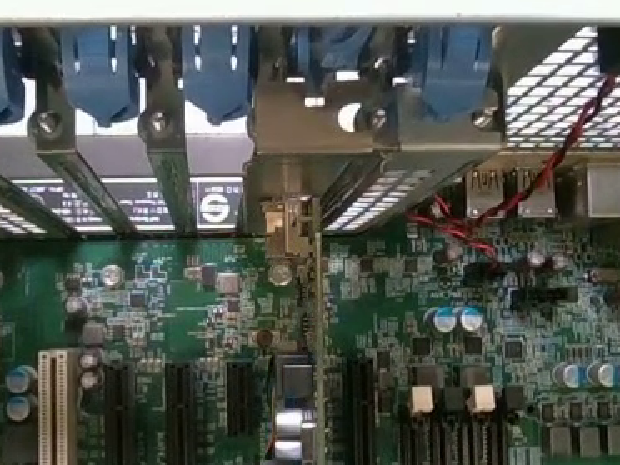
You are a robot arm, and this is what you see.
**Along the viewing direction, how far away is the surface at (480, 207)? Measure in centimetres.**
I'd estimate 23.0 cm.

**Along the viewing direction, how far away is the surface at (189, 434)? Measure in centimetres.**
I'd estimate 21.6 cm.

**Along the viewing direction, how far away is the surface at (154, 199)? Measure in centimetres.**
I'd estimate 16.8 cm.

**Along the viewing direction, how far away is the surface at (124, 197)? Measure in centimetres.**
I'd estimate 16.4 cm.

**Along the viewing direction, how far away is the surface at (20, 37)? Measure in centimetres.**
I'd estimate 11.1 cm.

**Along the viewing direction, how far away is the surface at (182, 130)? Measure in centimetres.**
I'd estimate 12.2 cm.

